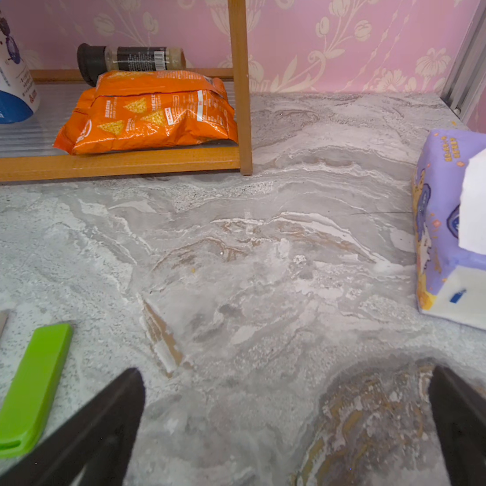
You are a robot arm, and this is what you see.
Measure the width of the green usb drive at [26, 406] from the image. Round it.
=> 2 centimeters
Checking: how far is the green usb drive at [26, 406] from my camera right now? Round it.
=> 14 centimeters
